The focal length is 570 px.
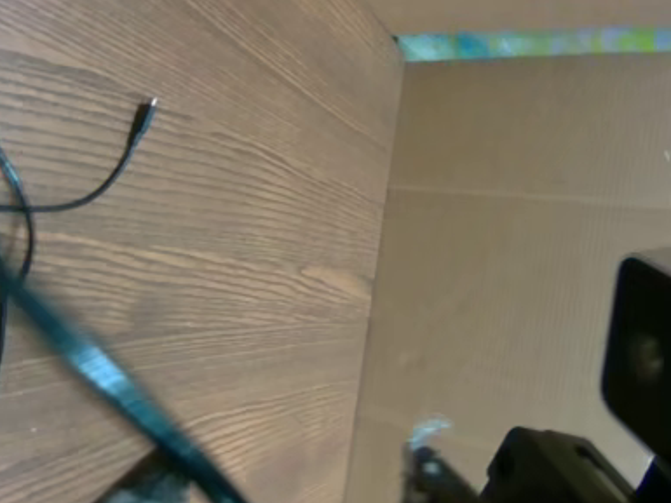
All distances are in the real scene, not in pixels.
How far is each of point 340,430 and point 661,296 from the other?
2.713 feet

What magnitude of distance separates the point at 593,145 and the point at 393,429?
0.52 m

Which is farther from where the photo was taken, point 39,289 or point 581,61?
point 581,61

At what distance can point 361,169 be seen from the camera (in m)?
0.85

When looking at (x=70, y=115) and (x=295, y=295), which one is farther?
(x=295, y=295)

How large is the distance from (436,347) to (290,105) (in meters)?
0.45

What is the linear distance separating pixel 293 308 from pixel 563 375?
40.0cm

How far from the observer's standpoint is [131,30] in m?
0.43

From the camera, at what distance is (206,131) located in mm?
525

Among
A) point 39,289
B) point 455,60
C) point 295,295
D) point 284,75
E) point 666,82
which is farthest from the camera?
point 455,60

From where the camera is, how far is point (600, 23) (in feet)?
2.63

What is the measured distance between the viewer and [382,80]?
0.89 metres

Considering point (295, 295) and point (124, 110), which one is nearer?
point (124, 110)

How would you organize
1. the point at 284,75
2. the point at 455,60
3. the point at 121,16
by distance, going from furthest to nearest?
the point at 455,60, the point at 284,75, the point at 121,16

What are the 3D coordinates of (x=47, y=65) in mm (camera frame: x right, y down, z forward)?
(-192, -124, 369)

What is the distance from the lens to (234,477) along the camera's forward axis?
2.055ft

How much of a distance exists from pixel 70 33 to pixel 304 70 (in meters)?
0.33

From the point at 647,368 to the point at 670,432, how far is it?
1.3 cm

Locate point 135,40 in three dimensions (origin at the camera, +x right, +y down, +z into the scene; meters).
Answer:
(-0.156, -0.164, 0.436)

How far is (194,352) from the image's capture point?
54.2 centimetres

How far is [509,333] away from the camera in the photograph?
2.777 ft

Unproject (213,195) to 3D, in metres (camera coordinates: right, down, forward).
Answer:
(-0.118, -0.053, 0.542)

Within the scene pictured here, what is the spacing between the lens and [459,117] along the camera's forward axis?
92.0cm
